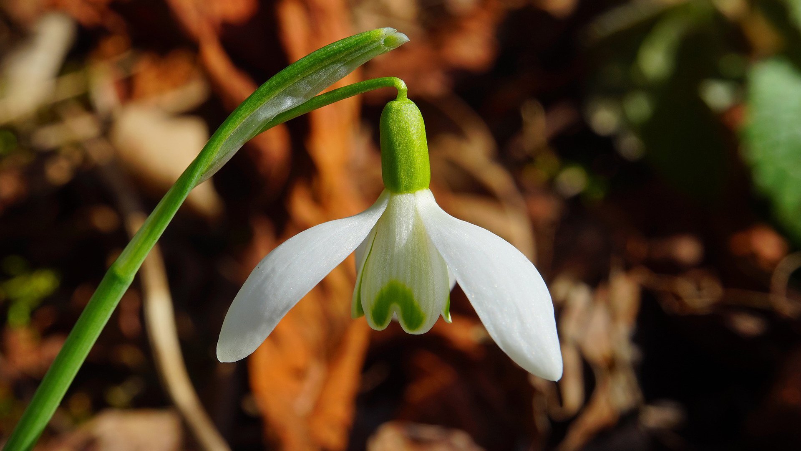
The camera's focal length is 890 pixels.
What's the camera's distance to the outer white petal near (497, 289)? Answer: The depth is 3 inches.
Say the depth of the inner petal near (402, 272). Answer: 3 inches, roughly.
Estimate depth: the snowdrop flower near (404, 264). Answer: Depth: 3 inches.
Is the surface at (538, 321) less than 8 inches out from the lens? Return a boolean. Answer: True
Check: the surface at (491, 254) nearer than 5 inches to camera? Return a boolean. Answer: True
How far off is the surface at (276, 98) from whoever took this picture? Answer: 3 inches.
